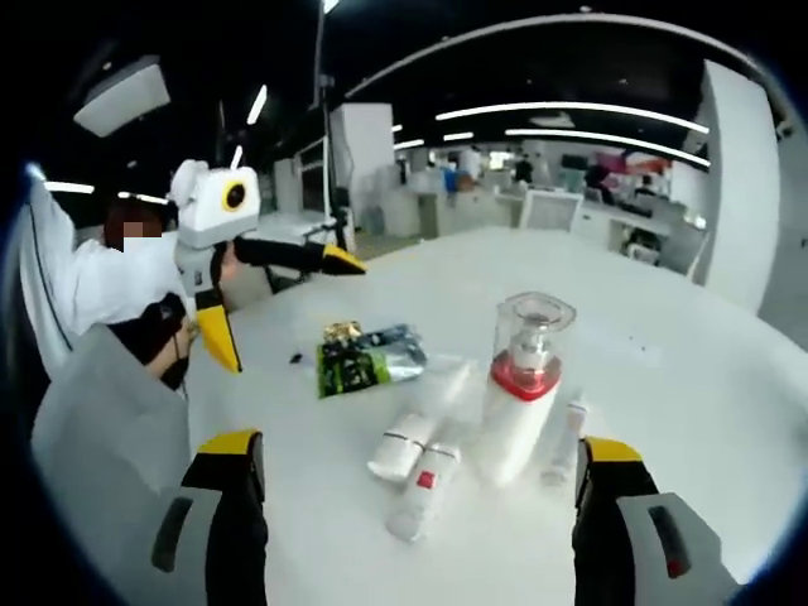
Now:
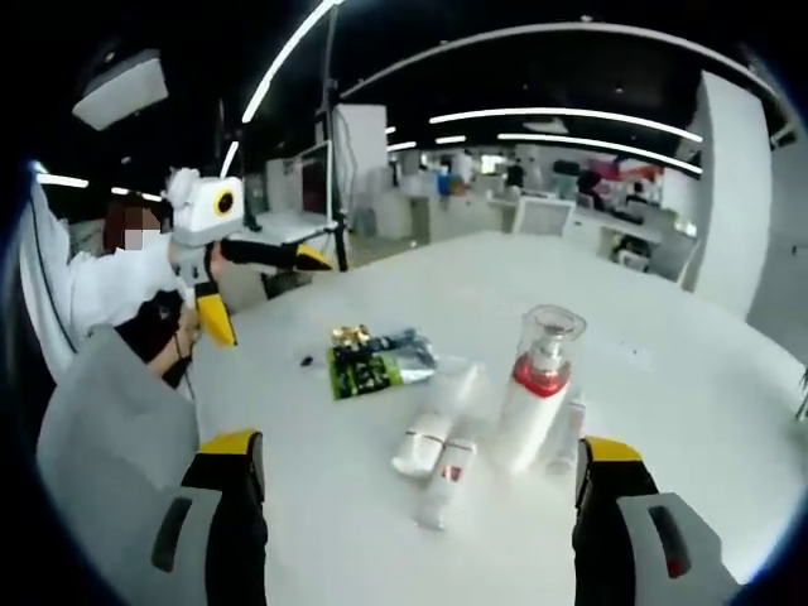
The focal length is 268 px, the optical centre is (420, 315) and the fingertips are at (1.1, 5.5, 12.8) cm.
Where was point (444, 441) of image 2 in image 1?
[424, 445]
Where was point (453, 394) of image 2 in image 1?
[440, 394]
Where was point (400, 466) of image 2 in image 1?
[376, 470]
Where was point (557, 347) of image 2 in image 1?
[541, 341]
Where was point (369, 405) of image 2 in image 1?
[353, 404]
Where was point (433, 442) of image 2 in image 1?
[412, 445]
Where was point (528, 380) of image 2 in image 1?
[509, 381]
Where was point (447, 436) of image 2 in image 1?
[428, 439]
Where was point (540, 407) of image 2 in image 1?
[527, 411]
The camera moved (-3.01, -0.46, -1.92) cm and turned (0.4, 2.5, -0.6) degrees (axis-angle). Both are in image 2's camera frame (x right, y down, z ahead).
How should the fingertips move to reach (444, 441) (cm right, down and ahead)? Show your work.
In image 1: (424, 445)
Lens distortion: small
With the camera's turn undone = (424, 445) rotated by (-0.4, -2.5, 0.6) degrees = (411, 447)
Shift in x = 411 − 444 = -33 px
Pixels from centre = 411 − 420 = -9 px
Depth = (focal length × move right − pixels from centre × move ahead) / shift = (268 × (-3.01) − (-9) × (-1.92)) / (-33) = (-806.68 − 17.28) / (-33) = -823.96 / (-33) = 25.0 cm
Right of the camera ≈ 2.4 cm
Down from the camera ≈ 12.8 cm
Offset = (right, down, depth) − fingertips = (2.4, 12.8, 25.0) − (1.1, 5.5, 12.8) = (1.3, 7.3, 12.2) cm
Would closing now pinch that exact spot? no
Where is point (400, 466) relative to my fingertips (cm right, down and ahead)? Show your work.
In image 1: (376, 470)
Lens distortion: too large to triangulate
Depth by eye ≈ 22.6 cm
Right of the camera ≈ -1.9 cm
Down from the camera ≈ 14.3 cm
Offset = (right, down, depth) − fingertips = (-1.9, 14.3, 22.6) − (1.1, 5.5, 12.8) = (-3.0, 8.8, 9.8) cm
Would closing now pinch that exact spot? no
